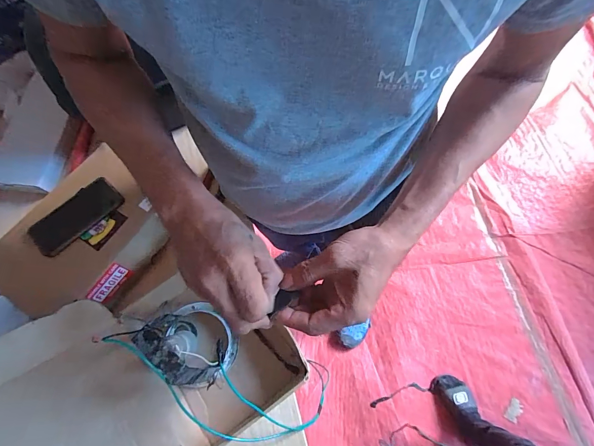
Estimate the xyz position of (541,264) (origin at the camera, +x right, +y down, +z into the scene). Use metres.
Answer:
(1.098, 0.186, 1.437)

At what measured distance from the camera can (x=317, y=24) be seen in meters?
0.223

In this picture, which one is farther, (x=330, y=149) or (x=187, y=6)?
(x=330, y=149)

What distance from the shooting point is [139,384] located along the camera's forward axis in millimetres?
534

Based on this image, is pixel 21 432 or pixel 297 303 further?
pixel 21 432

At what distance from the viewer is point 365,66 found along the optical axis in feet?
0.806

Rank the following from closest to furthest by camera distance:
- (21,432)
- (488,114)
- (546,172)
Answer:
(488,114), (21,432), (546,172)

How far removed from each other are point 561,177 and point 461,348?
3.145 feet

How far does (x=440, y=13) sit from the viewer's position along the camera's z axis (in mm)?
209

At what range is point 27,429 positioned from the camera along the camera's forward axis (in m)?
0.464

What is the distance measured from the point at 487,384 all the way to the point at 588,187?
1047mm

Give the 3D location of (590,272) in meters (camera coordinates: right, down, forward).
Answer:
(1.272, 0.217, 1.385)

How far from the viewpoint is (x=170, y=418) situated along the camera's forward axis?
510 millimetres

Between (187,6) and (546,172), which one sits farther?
(546,172)

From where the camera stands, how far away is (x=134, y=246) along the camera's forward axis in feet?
1.990

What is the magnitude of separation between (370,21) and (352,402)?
4.377 ft

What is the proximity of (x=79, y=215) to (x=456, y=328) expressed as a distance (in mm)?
1345

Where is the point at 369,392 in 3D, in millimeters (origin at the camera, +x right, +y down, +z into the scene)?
(281, 658, 1243)

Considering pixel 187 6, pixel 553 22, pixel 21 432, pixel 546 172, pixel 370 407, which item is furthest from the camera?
pixel 546 172

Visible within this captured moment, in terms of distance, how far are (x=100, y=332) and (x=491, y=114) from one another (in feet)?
2.146

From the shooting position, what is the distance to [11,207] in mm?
788

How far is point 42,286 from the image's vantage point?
63.5 cm

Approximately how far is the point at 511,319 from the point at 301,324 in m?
1.348
